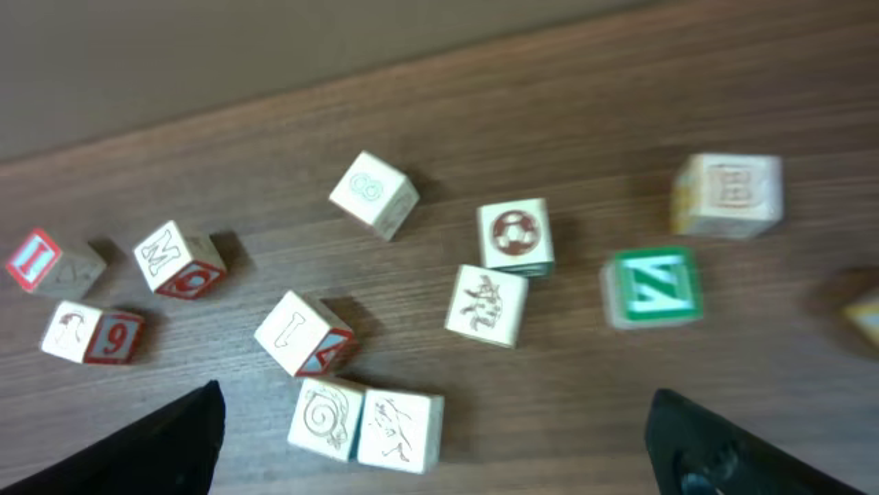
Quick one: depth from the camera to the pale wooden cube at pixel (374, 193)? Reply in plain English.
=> Looks like 0.227 metres.
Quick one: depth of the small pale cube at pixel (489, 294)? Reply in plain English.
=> Looks like 0.201 metres.
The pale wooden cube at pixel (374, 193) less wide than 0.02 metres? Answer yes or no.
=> no
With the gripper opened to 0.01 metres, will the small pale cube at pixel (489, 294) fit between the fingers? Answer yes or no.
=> no
